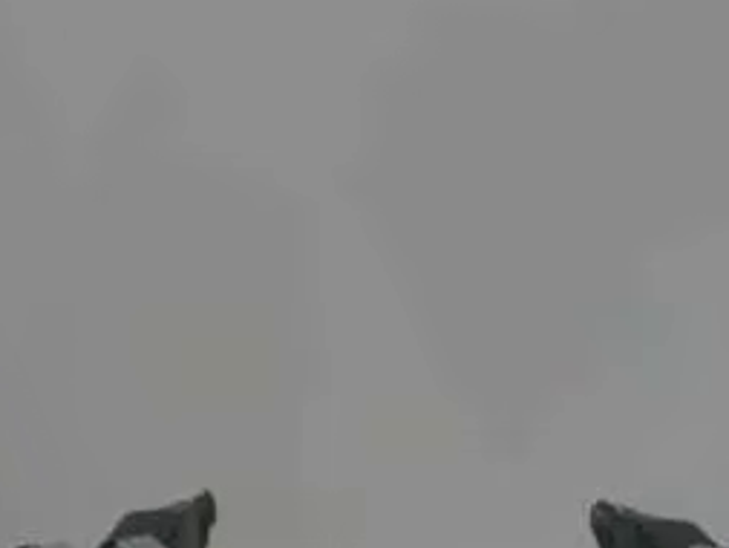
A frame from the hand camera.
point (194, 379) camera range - 25.8 in
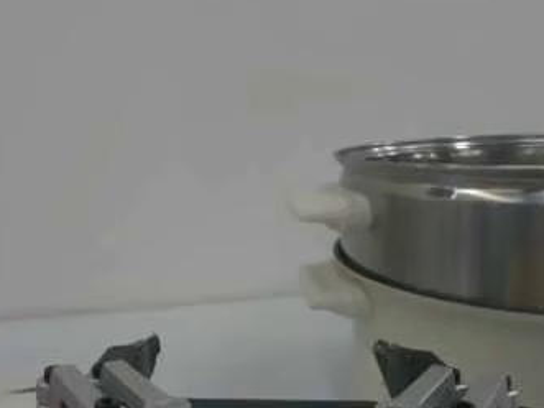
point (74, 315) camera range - 27.9 in
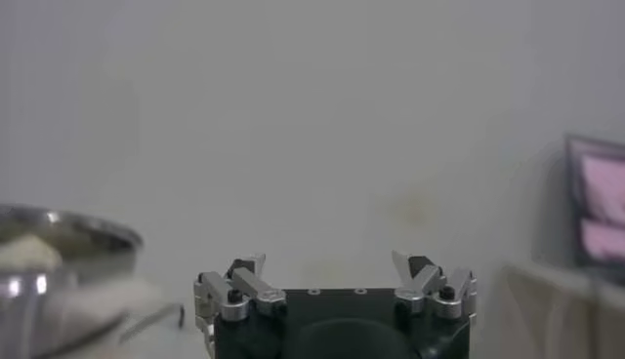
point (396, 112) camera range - 26.6 in
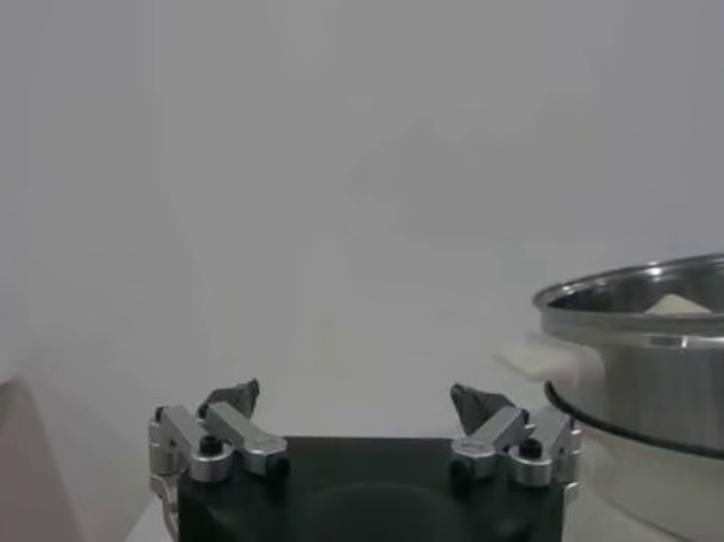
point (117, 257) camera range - 24.9 in
